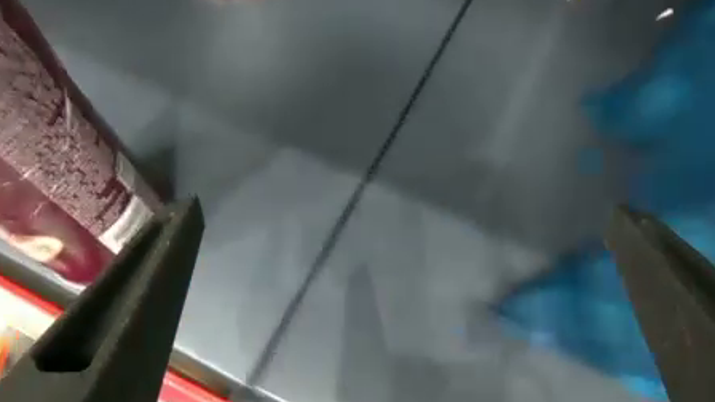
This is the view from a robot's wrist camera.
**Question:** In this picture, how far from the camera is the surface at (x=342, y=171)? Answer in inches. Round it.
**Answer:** 12

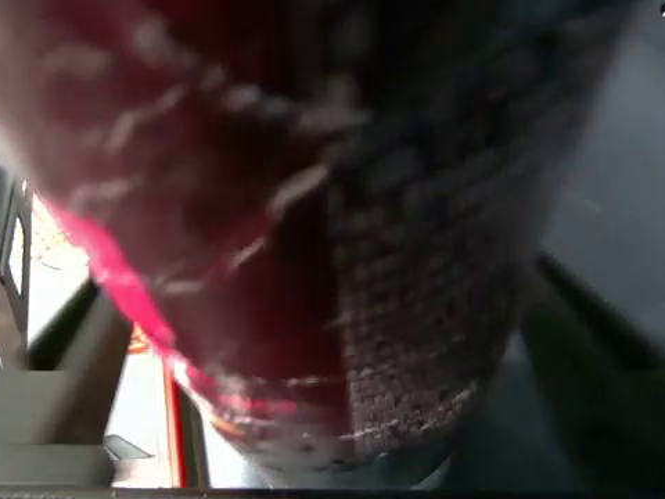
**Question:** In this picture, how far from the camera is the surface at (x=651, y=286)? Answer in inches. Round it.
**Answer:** 8

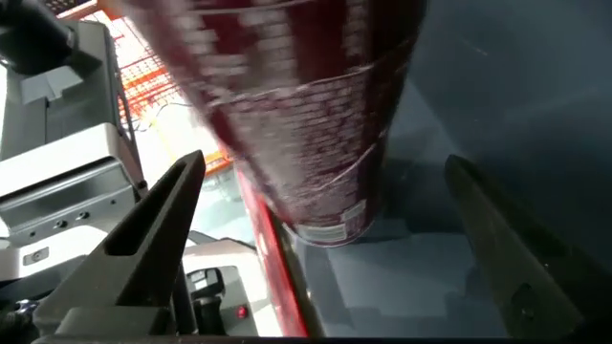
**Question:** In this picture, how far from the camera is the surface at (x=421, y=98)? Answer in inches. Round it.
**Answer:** 10

